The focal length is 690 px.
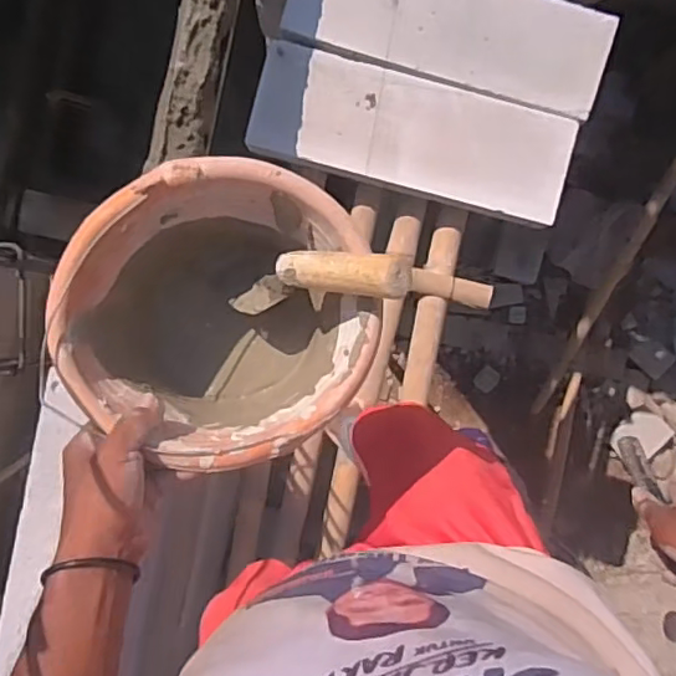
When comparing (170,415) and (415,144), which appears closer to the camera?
(170,415)

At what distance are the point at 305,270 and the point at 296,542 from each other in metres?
0.937

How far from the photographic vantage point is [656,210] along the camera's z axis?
256.3 cm

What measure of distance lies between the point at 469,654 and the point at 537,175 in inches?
45.49

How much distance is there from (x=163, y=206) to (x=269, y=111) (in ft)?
2.465

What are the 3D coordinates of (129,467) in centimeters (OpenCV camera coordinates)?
(-15.0, 9.3, 49.7)

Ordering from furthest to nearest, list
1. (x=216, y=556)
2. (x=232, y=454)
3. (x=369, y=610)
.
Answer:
1. (x=216, y=556)
2. (x=232, y=454)
3. (x=369, y=610)

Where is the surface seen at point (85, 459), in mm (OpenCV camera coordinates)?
(-186, 89, 509)

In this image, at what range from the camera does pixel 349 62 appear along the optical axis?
4.118 feet

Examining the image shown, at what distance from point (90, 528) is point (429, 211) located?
1.050 metres

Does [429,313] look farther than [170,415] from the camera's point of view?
Yes

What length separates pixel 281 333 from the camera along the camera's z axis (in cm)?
70.1

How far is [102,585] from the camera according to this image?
47.4cm

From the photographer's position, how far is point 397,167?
128.4 centimetres

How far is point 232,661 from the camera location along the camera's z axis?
0.343 meters

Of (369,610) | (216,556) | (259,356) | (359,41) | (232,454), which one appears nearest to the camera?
(369,610)

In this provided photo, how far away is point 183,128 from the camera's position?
1.048 meters

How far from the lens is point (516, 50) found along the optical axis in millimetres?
1256

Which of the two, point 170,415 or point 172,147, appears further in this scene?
point 172,147

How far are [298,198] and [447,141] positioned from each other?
793mm

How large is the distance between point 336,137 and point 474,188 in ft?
0.900

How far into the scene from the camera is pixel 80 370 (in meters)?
0.550

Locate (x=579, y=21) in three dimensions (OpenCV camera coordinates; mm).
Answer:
(434, -568, 1242)
